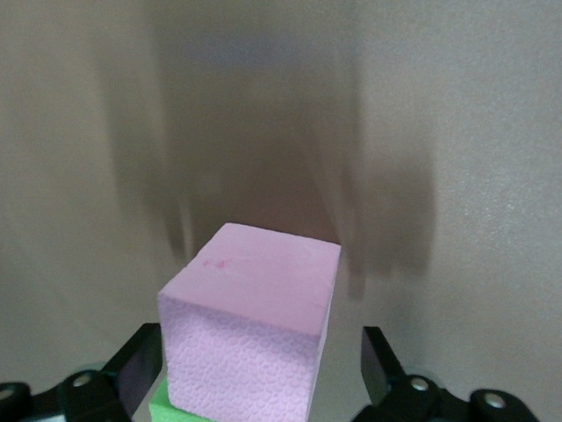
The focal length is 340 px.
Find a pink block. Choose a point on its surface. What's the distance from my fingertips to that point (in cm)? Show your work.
Where the fingertips would meet: pixel (262, 343), depth ≈ 16.4 cm
Pink block: pixel (244, 309), depth ≈ 11.7 cm
Forward = object depth - fingertip depth = 11.7 - 16.4 = -4.7 cm
Right of the fingertips ≈ -0.3 cm
Down from the fingertips ≈ -3.0 cm
Total distance = √(forward² + right² + down²) = √((-4.7)² + (-0.3)² + (-3.0)²) = 5.6 cm
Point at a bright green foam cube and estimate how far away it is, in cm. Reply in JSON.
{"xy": [167, 408], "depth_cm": 14.8}
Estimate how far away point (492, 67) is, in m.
0.120
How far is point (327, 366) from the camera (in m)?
0.193
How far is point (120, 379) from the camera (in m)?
0.115
